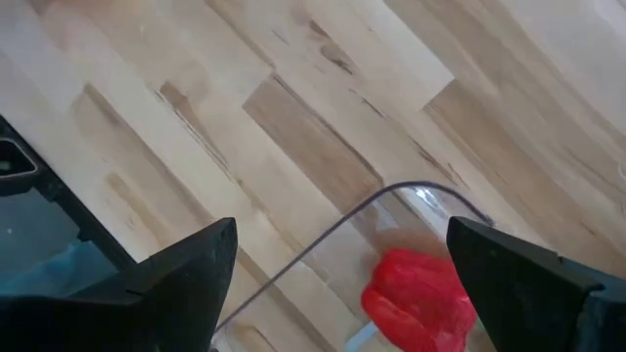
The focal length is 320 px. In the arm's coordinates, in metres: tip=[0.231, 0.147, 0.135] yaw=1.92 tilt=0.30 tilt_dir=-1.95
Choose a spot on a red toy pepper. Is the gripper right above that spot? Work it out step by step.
Red toy pepper: pixel (416, 303)
Where the gripper would land: (375, 172)
Error right in the picture ≈ 0.032 m
Error up in the picture ≈ -0.080 m
Picture right, in the arm's axes = (cos(yaw), sin(yaw)) = (cos(1.92), sin(1.92)) = (-0.342, 0.940)
Picture up, in the arm's axes = (-sin(yaw), cos(yaw)) = (-0.940, -0.342)
Move = error right × picture right + error up × picture up = 0.032 × (-0.342, 0.940) + (-0.080) × (-0.940, -0.342) = (0.064, 0.057) m
Goal = tip + move = (0.231, 0.147) + (0.064, 0.057) = (0.295, 0.204) m
Length of the move = √(0.064² + 0.057²) = 0.086 m
Lined up (within 0.02 m)? 0.086 ≥ 0.02, so no
